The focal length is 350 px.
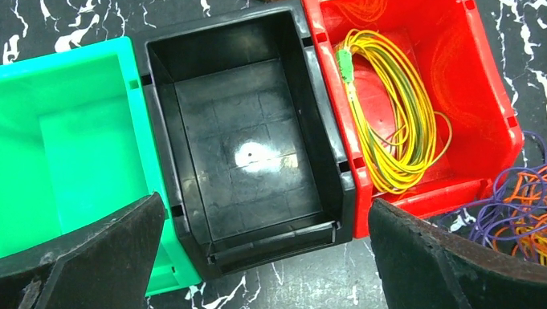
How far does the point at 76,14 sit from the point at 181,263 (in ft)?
0.813

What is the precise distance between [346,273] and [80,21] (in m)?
0.329

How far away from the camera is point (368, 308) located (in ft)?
0.964

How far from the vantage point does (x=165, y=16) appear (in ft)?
1.050

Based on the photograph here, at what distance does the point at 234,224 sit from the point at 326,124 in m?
0.122

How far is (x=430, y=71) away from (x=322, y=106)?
13.1 cm

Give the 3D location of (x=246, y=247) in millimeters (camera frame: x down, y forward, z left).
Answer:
(68, 252, 19)

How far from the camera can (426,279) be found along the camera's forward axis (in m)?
0.095

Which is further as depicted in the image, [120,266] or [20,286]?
[120,266]

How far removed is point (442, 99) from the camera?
0.295 m

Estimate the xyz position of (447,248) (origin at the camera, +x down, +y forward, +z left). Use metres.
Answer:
(0.024, 0.088, -0.044)

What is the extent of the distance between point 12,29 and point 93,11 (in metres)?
0.074

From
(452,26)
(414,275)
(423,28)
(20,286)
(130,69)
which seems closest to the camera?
(20,286)

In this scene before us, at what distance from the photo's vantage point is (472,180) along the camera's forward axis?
26.8 cm

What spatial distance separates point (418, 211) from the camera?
0.880 feet

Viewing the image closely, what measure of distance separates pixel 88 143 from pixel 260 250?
6.94 inches

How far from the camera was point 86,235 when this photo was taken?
0.315ft

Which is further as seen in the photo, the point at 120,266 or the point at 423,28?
the point at 423,28

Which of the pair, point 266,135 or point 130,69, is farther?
point 266,135

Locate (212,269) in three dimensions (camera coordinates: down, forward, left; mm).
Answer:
(83, 248, 44)

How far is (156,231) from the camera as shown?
0.466ft

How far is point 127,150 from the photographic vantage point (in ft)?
0.981

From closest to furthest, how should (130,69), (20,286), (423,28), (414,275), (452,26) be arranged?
(20,286)
(414,275)
(130,69)
(452,26)
(423,28)
